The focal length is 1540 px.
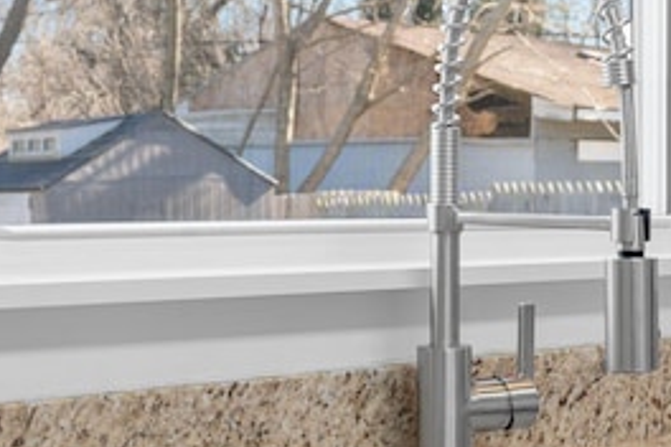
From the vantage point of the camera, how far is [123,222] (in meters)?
1.38

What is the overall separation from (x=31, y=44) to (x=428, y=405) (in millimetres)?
459

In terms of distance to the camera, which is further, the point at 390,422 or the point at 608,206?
the point at 608,206

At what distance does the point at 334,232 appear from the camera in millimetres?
1465

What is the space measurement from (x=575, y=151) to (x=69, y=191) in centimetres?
62

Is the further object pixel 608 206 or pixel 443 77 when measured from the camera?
pixel 608 206

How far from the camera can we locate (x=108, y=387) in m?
1.25

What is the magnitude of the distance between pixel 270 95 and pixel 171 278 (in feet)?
0.93

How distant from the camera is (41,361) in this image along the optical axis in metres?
1.22

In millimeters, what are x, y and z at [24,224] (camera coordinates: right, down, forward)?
(-259, 1, 1320)

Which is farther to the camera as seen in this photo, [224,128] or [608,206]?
[608,206]

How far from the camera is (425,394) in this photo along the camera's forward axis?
1351 mm

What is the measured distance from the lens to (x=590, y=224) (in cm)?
137

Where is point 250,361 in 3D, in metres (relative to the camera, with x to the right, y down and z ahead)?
(-0.07, 0.12, 1.33)

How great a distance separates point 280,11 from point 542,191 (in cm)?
38

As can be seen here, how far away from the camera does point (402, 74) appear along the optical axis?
157 centimetres

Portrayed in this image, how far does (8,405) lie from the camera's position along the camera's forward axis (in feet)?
3.87

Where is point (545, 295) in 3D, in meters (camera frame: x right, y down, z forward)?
(0.21, 0.07, 1.54)

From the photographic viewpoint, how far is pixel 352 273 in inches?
53.7

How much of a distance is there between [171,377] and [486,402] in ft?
0.91

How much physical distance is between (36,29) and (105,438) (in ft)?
1.18
